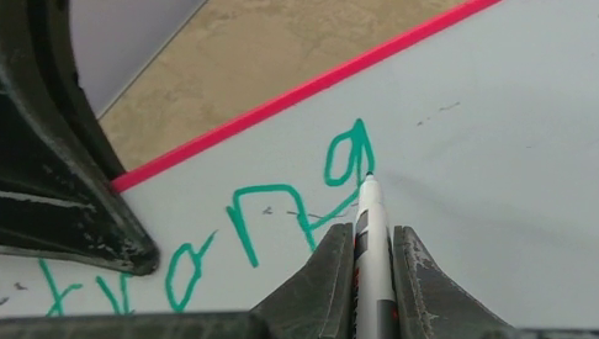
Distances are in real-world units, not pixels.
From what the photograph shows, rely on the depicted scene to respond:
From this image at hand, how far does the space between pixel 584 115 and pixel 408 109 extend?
0.221ft

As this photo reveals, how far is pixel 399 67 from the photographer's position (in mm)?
198

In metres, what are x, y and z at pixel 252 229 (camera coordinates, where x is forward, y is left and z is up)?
(0.221, 0.018, -0.024)

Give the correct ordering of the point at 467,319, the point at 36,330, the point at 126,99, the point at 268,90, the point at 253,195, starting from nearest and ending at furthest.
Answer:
the point at 36,330 → the point at 467,319 → the point at 253,195 → the point at 268,90 → the point at 126,99

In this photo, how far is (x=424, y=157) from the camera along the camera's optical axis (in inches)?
7.97

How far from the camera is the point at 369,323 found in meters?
0.104

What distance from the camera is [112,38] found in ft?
2.480

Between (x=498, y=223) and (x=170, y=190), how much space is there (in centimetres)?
13.0

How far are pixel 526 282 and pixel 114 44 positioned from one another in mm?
687

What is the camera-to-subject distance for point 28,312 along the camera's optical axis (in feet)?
0.771

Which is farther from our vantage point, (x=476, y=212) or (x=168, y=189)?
(x=168, y=189)

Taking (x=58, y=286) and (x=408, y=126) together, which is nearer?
(x=408, y=126)

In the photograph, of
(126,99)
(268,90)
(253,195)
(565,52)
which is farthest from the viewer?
(126,99)

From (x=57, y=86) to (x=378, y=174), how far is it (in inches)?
5.04

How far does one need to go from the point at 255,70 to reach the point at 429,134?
0.455 metres

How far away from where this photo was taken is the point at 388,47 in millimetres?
199

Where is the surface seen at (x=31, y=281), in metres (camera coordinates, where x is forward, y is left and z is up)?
(0.232, 0.105, -0.044)

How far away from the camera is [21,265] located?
9.08 inches

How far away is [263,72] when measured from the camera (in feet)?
2.051

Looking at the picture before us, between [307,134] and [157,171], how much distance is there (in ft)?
0.200

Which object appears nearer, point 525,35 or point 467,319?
point 467,319

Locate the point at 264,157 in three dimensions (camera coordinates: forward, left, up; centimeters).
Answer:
(21.4, 1.3, 0.5)

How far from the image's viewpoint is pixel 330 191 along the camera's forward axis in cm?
21.2
